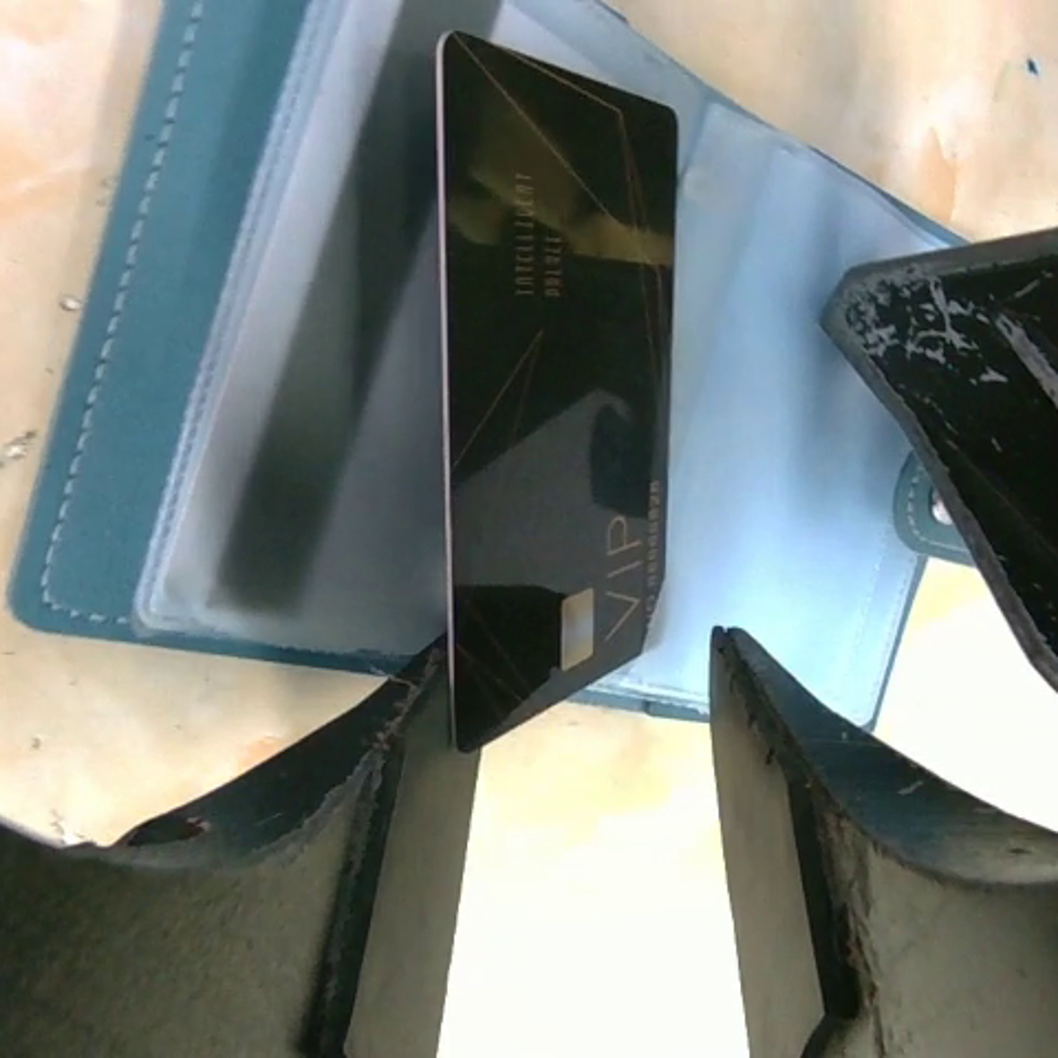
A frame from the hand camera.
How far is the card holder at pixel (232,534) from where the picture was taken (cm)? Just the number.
13.4
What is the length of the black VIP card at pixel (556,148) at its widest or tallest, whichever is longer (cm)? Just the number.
8.7
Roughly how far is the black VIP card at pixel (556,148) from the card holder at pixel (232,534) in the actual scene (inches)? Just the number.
2.7
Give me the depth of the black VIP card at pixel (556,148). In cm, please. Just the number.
12.4
